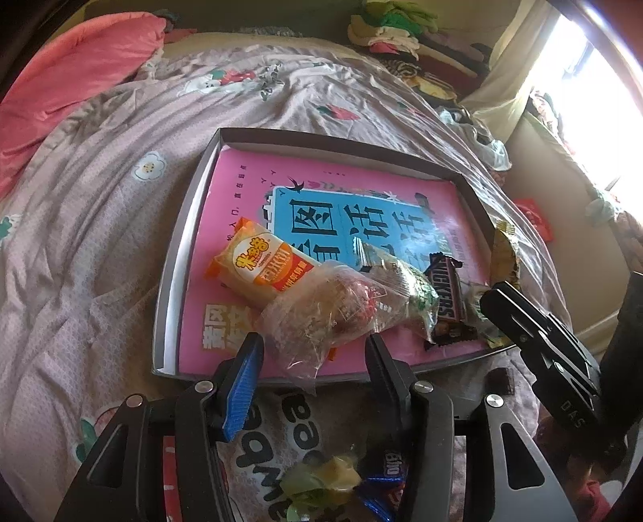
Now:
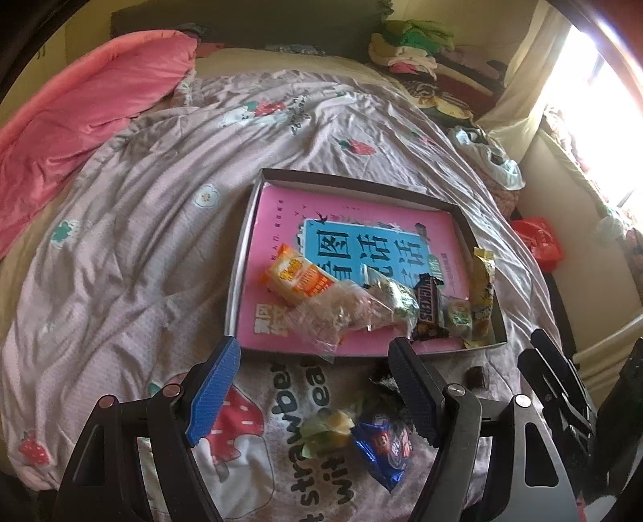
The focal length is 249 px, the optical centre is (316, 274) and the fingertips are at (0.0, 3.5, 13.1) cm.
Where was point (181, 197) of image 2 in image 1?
[120, 171]
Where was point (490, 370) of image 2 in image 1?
[513, 370]
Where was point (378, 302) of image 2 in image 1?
[385, 289]
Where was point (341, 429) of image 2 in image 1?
[340, 485]
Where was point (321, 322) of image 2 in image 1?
[299, 326]
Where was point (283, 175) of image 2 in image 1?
[247, 135]
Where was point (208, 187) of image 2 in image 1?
[152, 155]
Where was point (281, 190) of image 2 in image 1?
[244, 154]
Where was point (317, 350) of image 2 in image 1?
[295, 368]
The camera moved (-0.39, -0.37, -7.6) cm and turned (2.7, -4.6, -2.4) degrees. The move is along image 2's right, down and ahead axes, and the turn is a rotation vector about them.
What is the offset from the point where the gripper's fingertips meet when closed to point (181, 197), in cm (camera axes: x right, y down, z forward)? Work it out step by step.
Match in image 1: (120, 171)
Lens distortion: too large to triangulate
Depth ≈ 26.2 cm
Right of the camera ≈ -16.6 cm
Down from the camera ≈ -9.5 cm
From the fingertips = (right, down, depth) - fingertips = (-16.6, -9.5, 26.2) - (0.0, 3.5, 13.1) = (-16.6, -13.0, 13.1) cm
Between the fingers? no
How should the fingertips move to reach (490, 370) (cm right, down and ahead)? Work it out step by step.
Match in image 1: (513, 370)
Lens distortion: too large to triangulate
Depth ≈ 24.3 cm
Right of the camera ≈ 22.3 cm
Down from the camera ≈ 12.3 cm
From the fingertips = (right, down, depth) - fingertips = (22.3, 12.3, 24.3) - (0.0, 3.5, 13.1) = (22.3, 8.8, 11.2) cm
Between the fingers? no
